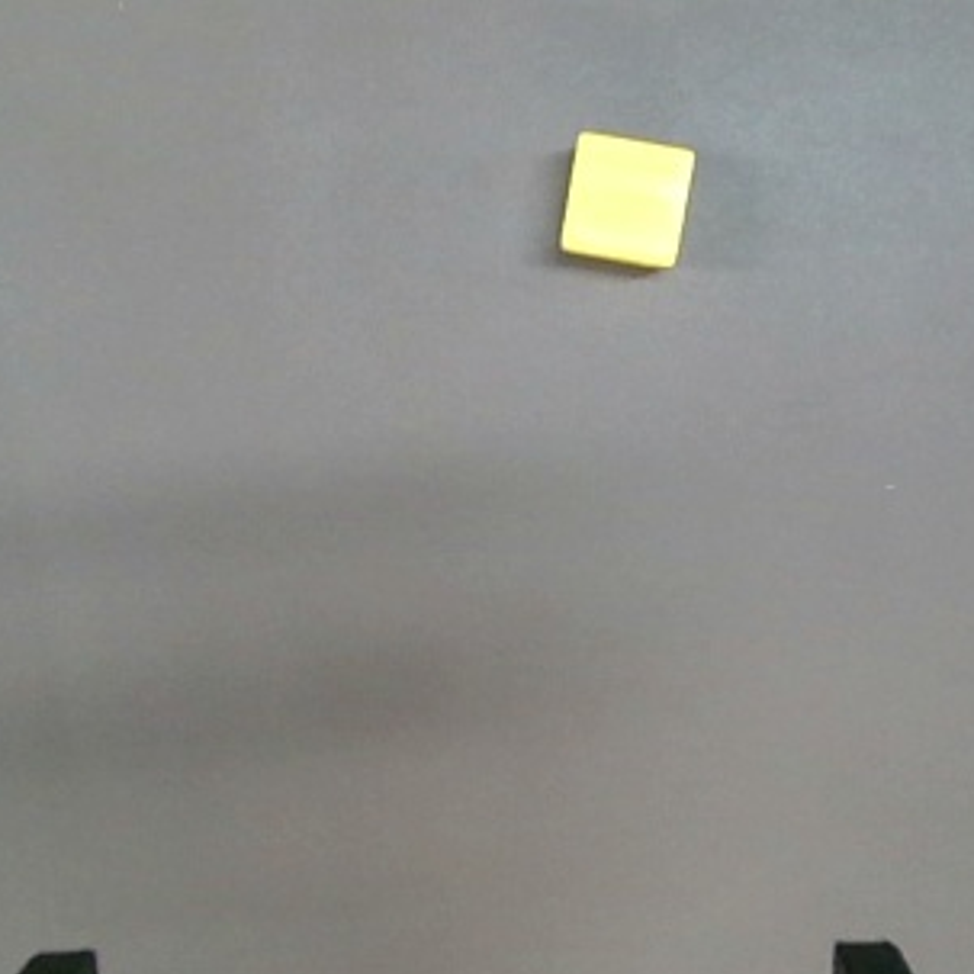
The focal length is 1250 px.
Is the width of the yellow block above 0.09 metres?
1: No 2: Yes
1
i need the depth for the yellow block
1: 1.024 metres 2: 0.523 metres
2
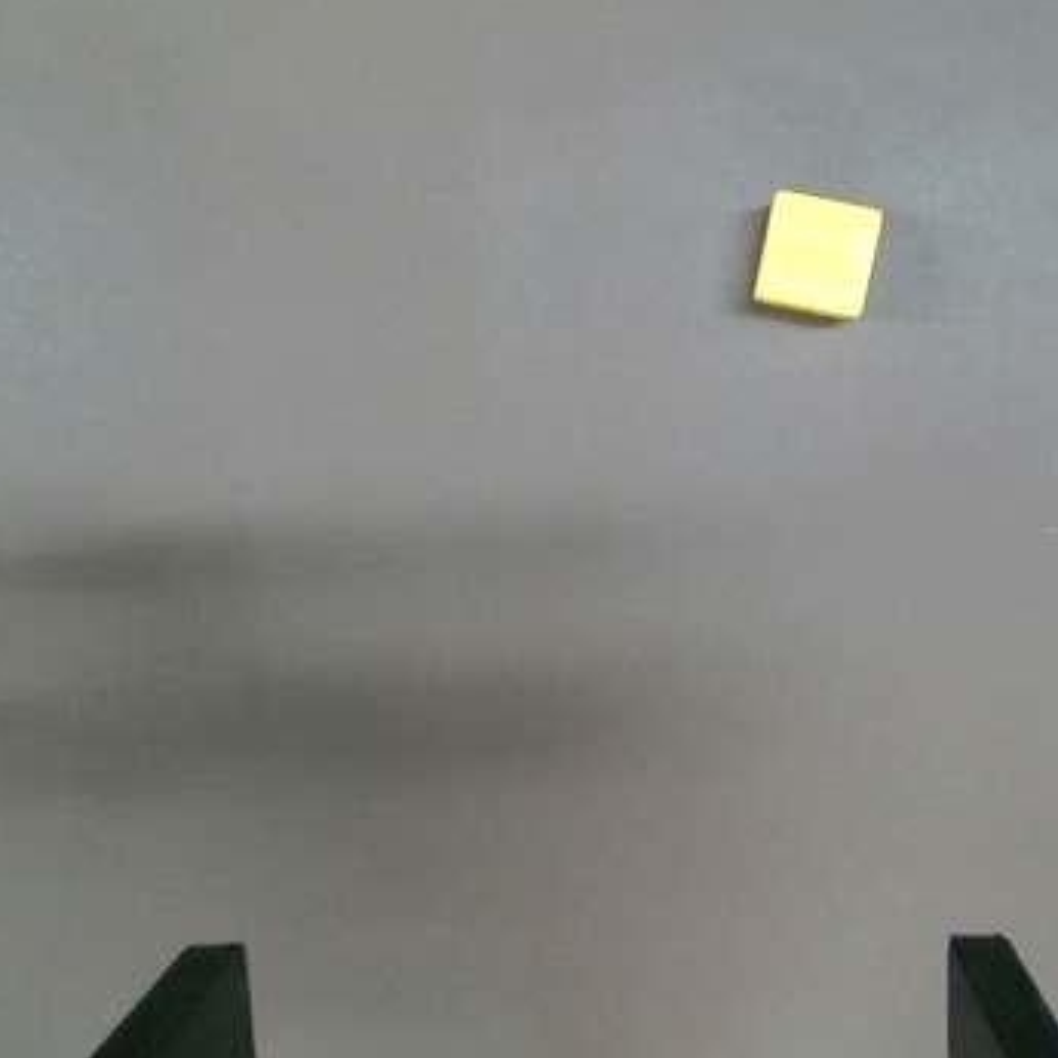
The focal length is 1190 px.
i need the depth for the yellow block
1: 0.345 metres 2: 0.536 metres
2
